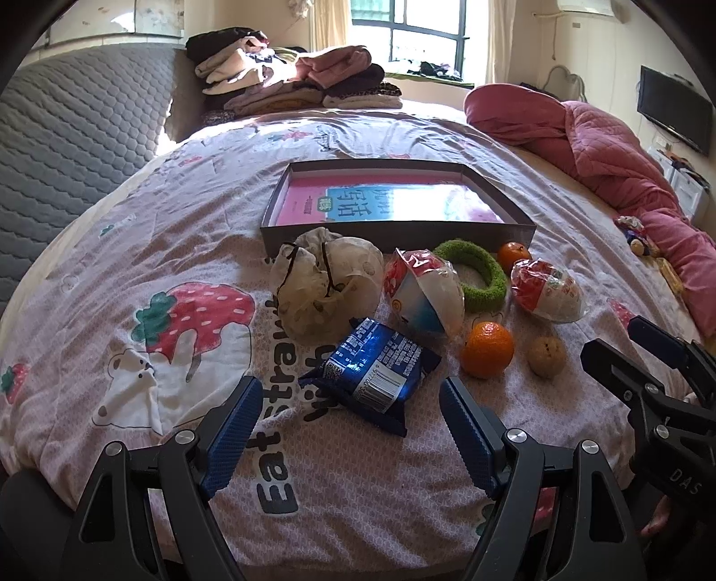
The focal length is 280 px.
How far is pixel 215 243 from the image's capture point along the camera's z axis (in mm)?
287

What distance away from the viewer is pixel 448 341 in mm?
197

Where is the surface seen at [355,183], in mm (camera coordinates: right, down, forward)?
(3, -188, 394)

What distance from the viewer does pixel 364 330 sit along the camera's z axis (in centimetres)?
17.3

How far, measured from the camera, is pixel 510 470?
60 mm

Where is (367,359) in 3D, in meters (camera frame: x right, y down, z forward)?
(0.008, 0.031, 0.159)

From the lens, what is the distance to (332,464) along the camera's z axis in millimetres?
138

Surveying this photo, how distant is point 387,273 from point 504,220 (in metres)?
0.237

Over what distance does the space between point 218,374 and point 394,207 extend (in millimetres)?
276

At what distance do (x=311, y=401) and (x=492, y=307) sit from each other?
0.514 feet

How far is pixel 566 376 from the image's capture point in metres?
0.172

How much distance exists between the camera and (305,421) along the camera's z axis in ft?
0.507

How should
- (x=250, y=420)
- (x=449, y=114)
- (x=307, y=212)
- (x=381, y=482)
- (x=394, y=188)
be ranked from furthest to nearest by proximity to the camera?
(x=449, y=114)
(x=394, y=188)
(x=307, y=212)
(x=381, y=482)
(x=250, y=420)

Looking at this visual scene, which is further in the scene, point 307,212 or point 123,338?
point 307,212

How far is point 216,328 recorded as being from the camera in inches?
7.71

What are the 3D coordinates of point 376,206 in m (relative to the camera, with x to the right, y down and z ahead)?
(0.028, -0.127, 0.334)

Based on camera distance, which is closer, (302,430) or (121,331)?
(302,430)

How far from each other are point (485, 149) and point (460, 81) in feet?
8.996

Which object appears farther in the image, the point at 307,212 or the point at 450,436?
the point at 307,212

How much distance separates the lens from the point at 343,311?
0.632 ft

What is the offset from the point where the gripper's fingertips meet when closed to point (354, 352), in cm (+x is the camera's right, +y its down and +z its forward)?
(0.0, -0.8, 3.0)

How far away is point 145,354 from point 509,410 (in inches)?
11.00

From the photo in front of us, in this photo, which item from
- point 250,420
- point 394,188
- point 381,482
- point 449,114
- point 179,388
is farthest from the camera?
point 449,114

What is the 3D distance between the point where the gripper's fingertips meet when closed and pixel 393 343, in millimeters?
49

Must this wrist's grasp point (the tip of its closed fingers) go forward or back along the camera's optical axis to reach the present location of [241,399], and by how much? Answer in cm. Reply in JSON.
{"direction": "back", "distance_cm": 3.7}

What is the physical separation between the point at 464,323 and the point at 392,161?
327 millimetres

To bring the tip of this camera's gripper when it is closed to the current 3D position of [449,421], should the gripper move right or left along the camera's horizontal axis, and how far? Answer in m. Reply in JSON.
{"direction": "right", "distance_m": 0.039}
